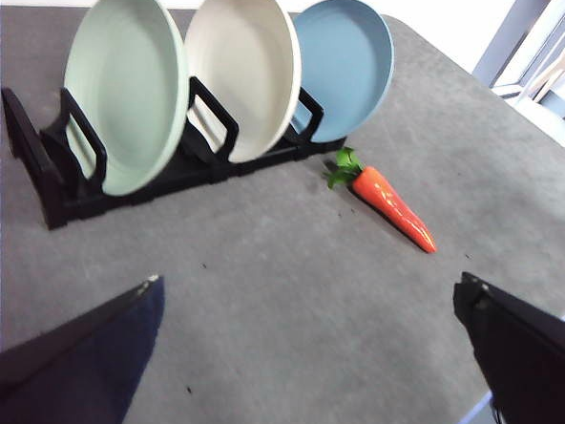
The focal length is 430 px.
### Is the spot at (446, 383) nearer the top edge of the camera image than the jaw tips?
no

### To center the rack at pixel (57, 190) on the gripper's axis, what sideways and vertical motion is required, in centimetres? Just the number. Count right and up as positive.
-23.1, -5.8

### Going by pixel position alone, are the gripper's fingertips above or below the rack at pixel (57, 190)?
below

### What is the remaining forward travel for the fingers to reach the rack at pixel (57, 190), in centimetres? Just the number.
25.9

